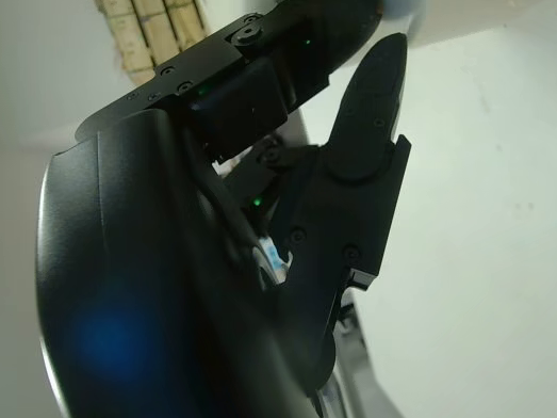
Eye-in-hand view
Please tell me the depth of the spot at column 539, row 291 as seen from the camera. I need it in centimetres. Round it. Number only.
23
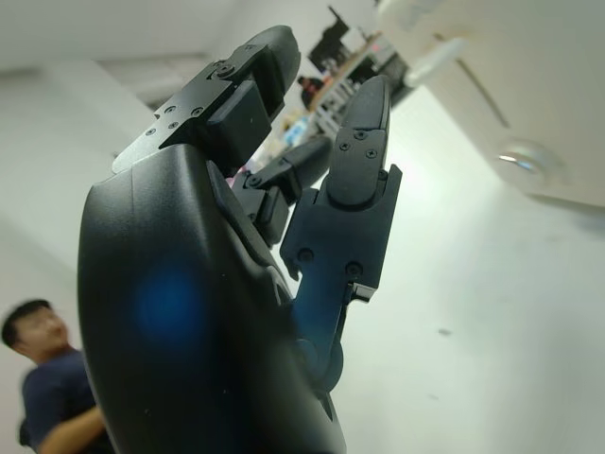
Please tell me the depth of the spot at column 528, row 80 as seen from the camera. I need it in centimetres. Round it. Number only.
12
